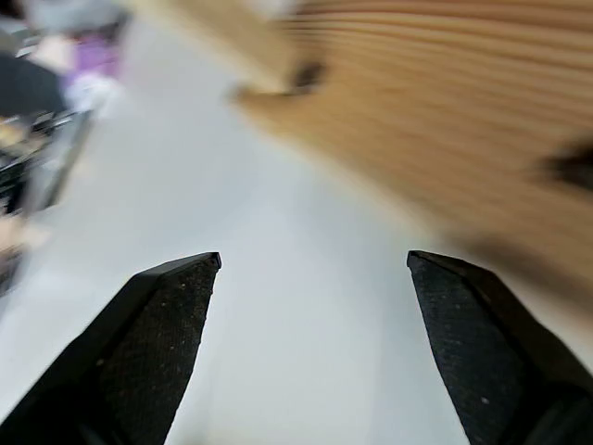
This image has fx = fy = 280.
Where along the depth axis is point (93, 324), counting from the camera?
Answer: 5.7 centimetres
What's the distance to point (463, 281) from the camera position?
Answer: 6.7 centimetres
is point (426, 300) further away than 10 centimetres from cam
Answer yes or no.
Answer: no
